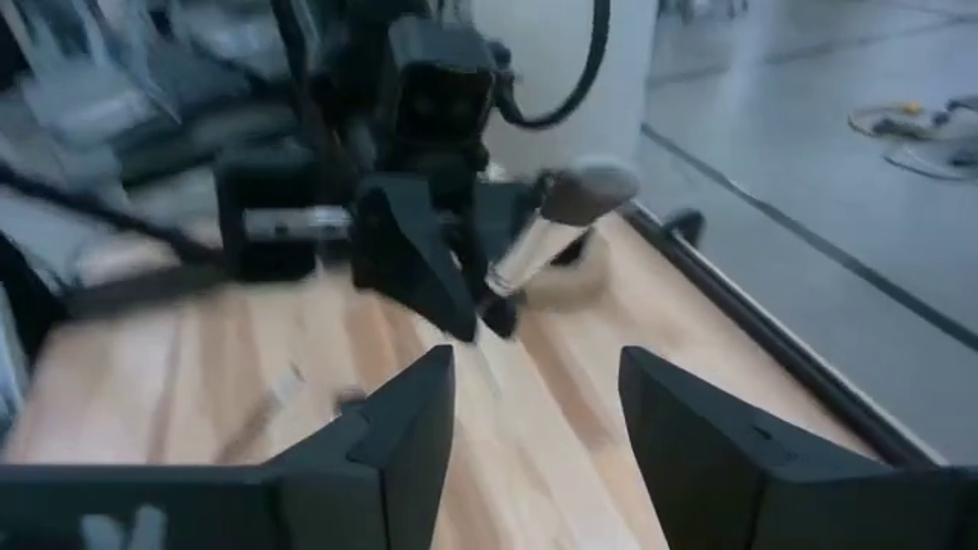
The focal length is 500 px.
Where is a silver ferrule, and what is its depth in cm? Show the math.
Position in the image: (544, 237)
Opposite edges: (520, 236), (545, 264)
Size in pixels = sqrt((545 - 520)**2 + (264 - 236)**2) = 38 px
Actual size ~ 1.1 cm
Distance = focal length * actual size / size in pixels = 500 * 1.1 / 38 = 14.5 cm
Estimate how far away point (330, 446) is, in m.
0.062
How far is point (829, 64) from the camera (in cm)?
345.9
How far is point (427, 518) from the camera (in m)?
0.080
